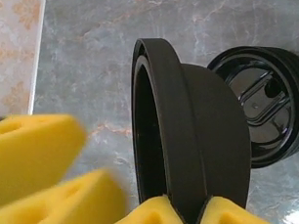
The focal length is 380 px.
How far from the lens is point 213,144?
0.372 ft

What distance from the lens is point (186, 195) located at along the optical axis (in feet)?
0.29

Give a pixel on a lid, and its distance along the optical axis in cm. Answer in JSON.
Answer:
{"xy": [191, 128], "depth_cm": 9.5}

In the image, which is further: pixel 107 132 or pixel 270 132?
pixel 107 132

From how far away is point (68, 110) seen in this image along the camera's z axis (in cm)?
50.5

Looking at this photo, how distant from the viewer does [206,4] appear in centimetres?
35.6

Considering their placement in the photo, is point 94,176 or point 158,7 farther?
point 158,7

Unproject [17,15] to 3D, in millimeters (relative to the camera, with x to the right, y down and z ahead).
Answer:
(-198, -146, 589)

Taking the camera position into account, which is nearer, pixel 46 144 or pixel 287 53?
pixel 46 144

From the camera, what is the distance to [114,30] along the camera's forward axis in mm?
440

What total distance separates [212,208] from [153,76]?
0.126 ft

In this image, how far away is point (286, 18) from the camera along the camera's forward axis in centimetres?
30.4

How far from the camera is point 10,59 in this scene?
60.0 centimetres

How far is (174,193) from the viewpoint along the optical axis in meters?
0.09

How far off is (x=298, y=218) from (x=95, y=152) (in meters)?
0.25

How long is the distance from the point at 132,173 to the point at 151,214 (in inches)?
13.97

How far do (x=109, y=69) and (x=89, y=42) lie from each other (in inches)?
1.97

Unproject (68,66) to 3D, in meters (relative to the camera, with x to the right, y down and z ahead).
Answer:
(-0.102, -0.059, 0.500)
